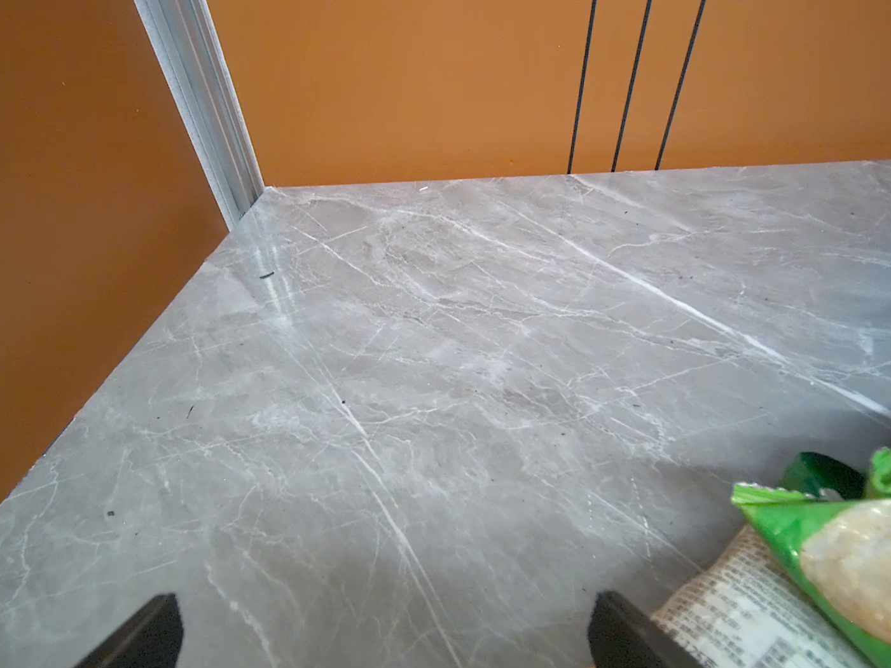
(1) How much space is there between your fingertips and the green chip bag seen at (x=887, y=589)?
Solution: 12.7 cm.
